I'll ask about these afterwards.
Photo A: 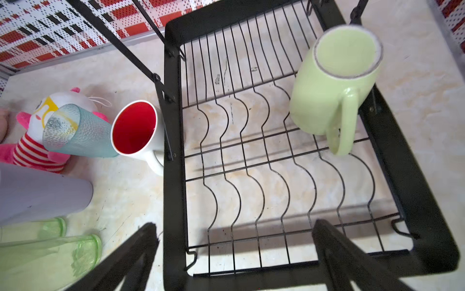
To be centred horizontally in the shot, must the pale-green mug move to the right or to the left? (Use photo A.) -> Left.
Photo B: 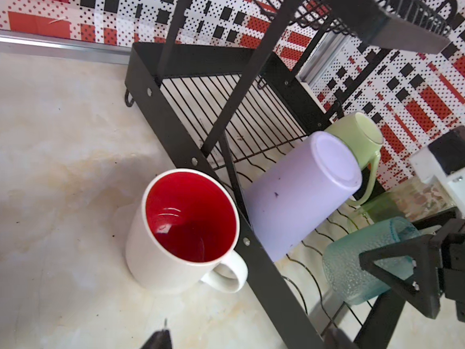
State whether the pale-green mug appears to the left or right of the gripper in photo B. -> Right.
